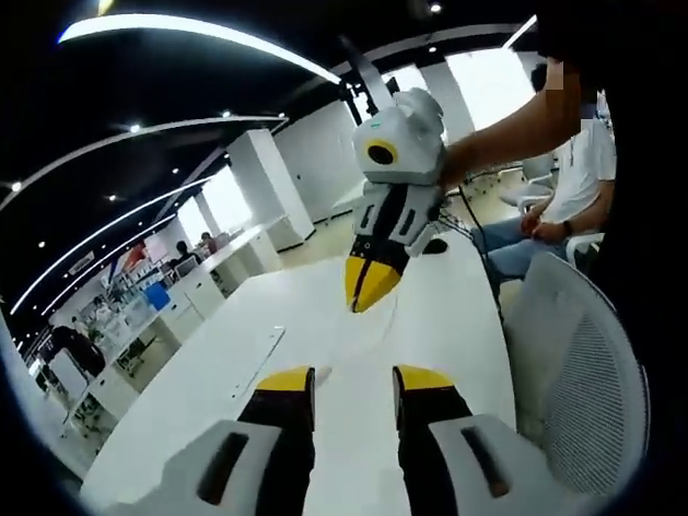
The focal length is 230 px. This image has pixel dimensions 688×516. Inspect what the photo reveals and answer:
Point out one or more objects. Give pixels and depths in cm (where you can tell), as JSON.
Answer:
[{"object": "white shirt", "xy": [579, 172]}, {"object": "grey mesh chair", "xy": [584, 368]}, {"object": "bare forearm", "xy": [508, 133]}, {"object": "bag", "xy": [365, 336], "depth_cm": 52.4}]

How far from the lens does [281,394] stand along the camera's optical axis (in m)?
0.081

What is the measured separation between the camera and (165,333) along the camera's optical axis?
6.213 ft

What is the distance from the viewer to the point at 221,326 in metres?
0.887

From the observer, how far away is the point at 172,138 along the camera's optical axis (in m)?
2.560

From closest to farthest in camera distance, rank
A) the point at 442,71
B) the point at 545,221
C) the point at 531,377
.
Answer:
the point at 531,377 → the point at 545,221 → the point at 442,71

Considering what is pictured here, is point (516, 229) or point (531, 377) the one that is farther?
point (516, 229)

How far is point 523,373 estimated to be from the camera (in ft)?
0.868

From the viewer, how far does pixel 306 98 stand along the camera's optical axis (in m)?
3.918

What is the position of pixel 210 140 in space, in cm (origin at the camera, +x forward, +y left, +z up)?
(358.0, 263.9, 231.0)

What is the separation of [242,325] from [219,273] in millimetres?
3003

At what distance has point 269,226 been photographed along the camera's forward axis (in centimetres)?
354.4

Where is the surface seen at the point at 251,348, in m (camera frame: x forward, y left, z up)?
(0.655, 0.297, -0.285)

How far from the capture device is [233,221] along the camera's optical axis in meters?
5.470

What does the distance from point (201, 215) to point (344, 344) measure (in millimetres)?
6697

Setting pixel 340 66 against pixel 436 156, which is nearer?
pixel 436 156

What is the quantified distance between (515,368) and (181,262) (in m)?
4.062

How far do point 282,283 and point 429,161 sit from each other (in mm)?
953
